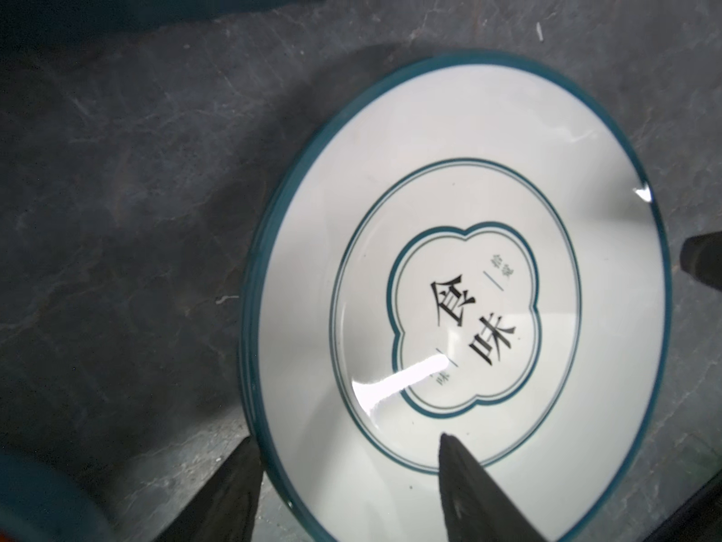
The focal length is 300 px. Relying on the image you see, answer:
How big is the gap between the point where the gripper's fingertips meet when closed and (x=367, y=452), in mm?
28

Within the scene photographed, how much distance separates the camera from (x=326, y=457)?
107 mm

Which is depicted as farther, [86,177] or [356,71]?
[356,71]

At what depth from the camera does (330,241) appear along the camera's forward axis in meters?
0.108

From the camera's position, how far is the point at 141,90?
11.1cm

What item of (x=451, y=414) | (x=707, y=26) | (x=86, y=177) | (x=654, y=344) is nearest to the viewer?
(x=86, y=177)

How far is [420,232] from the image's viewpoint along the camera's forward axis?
0.126 metres

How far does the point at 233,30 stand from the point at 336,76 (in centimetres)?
4.4

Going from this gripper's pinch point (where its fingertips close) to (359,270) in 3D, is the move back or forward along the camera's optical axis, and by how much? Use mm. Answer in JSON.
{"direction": "forward", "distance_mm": 23}

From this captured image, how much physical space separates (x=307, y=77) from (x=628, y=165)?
15.0 centimetres

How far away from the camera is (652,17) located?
0.655 ft

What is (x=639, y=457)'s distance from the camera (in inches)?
8.32

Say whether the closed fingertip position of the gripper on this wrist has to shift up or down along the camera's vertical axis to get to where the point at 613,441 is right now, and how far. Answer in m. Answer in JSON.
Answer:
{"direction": "down", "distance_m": 0.027}

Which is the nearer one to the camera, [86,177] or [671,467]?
[86,177]

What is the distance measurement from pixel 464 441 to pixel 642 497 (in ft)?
0.604

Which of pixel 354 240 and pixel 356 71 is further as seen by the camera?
pixel 356 71

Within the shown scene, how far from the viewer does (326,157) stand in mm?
101

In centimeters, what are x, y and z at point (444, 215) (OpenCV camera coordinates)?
(3.5, -2.2, 12.8)

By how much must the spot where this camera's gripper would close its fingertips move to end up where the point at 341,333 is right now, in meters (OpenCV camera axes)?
(-0.004, -0.030, 0.021)

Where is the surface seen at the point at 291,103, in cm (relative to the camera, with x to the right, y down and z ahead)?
(-3.0, -6.7, 12.9)

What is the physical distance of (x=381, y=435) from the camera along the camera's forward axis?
121 mm

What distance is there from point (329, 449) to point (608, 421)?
0.143 m

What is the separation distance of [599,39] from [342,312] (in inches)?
8.58

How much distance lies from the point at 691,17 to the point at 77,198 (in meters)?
0.364

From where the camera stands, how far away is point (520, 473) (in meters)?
0.143

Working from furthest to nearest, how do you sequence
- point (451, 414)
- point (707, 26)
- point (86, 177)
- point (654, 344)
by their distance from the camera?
point (707, 26), point (654, 344), point (451, 414), point (86, 177)

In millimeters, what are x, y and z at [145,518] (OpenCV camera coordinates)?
(-85, 91, 115)
